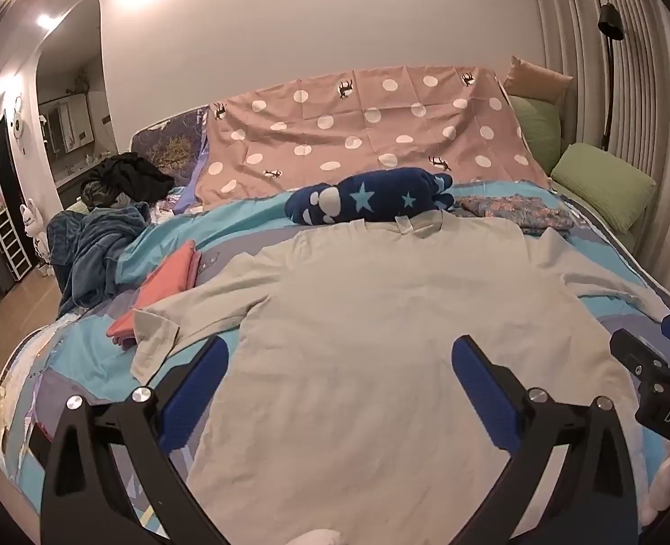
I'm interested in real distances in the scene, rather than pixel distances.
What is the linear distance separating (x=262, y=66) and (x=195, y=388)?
4.679 ft

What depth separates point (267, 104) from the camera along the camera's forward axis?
1049 mm

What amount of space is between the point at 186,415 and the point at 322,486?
16.2 cm

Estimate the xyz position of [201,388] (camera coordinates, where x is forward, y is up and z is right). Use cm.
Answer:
(8.4, -4.2, -4.8)

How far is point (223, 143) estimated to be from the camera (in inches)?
41.68

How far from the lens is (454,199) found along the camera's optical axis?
638 mm

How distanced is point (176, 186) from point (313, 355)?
43.47 inches

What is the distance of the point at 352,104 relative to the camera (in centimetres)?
101.7

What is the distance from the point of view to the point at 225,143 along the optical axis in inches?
41.64

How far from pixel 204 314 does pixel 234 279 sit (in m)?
0.07

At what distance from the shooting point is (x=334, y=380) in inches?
10.04

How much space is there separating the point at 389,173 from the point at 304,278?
26.1cm

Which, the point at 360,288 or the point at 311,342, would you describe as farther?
the point at 360,288

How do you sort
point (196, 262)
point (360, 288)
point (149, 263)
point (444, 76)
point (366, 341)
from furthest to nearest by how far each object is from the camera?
point (444, 76) > point (149, 263) > point (196, 262) > point (360, 288) > point (366, 341)

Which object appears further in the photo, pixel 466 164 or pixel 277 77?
pixel 277 77

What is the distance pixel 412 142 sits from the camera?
946mm

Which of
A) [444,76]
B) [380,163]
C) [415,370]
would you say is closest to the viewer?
[415,370]

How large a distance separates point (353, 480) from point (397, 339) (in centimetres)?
15.4

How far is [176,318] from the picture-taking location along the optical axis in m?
0.39

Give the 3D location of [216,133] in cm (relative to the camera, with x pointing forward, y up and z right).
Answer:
(106.1, 62.7, -54.3)

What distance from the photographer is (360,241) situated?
45.6cm

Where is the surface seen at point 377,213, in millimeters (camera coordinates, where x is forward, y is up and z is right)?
(510, 110, 81)

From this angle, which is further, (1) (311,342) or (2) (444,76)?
(2) (444,76)
